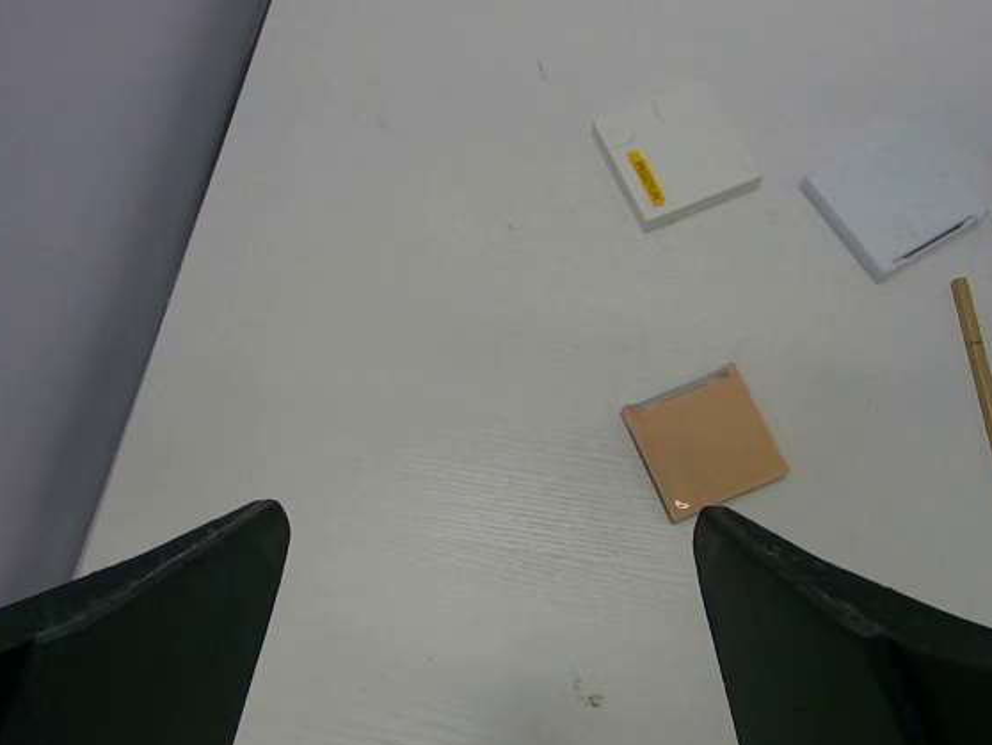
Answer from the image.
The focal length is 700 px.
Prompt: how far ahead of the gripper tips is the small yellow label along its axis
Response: 30.3 centimeters

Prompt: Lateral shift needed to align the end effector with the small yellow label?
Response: 7.7 centimeters right

